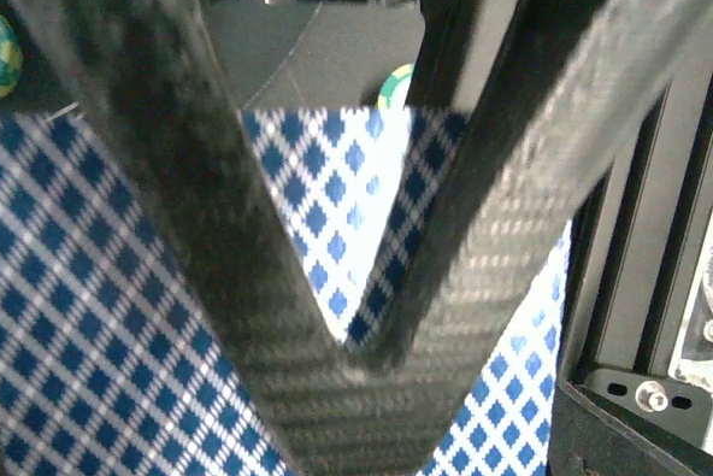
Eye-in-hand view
In the direction the gripper is pointing, how far off is the green chip at x=396, y=83?
(A) 27 cm
(B) 16 cm

(B)

How much left-right adjustment before the fingers are lined up with the green chip at x=396, y=83?
(A) right by 3 cm
(B) left by 3 cm

(A)

Which way and how far, horizontally and vertically, to line the fingers up with the playing card at x=88, y=364?
(A) left by 3 cm, then down by 4 cm
(B) left by 3 cm, then up by 4 cm
(C) right by 3 cm, then up by 4 cm
(D) right by 3 cm, then down by 4 cm

(B)

So how far away from us is the playing card at x=88, y=364 in this picture?
(A) 5 cm
(B) 8 cm

(A)

